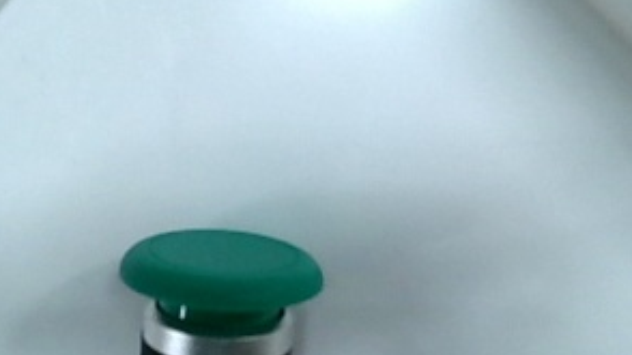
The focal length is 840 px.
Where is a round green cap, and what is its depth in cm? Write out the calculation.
Pixel: (218, 282)
Endpoints: (123, 281), (321, 281)
Size in pixels = 321 - 123 = 198 px
Actual size: about 4.3 cm
Distance = focal length * actual size / size in pixels = 840 * 4.3 / 198 = 18.2 cm
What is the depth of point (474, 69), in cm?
20.4
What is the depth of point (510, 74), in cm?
20.4
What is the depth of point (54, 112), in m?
0.215
